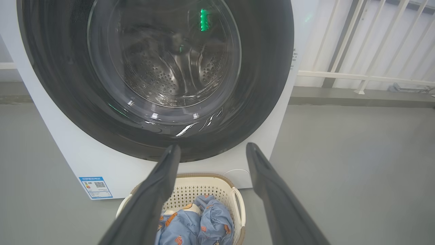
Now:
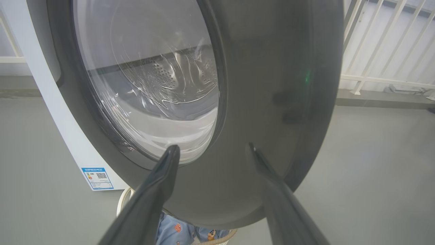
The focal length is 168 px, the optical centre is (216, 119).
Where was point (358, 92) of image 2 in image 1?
[362, 92]
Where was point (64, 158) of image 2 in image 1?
[62, 165]
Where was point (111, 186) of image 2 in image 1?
[110, 195]
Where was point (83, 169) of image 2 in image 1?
[80, 178]
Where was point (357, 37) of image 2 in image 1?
[360, 35]
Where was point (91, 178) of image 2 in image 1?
[89, 187]
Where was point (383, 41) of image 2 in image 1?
[386, 38]
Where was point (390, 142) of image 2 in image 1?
[397, 142]
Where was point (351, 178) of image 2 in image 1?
[358, 182]
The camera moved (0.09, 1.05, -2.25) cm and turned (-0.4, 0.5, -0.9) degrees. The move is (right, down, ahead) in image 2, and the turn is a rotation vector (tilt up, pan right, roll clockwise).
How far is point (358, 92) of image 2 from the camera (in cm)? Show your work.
In image 1: (362, 92)
Lens distortion: small
Corrected for the turn = (362, 92) rotated by (0.4, -0.5, 0.9) degrees = (360, 93)
Disparity in x = 360 − 358 = 2 px, too small to triangulate
Depth by eye ≈ 137.3 cm
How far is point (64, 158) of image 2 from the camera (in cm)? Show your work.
In image 1: (62, 165)
Lens distortion: too large to triangulate
Depth by eye ≈ 66.4 cm
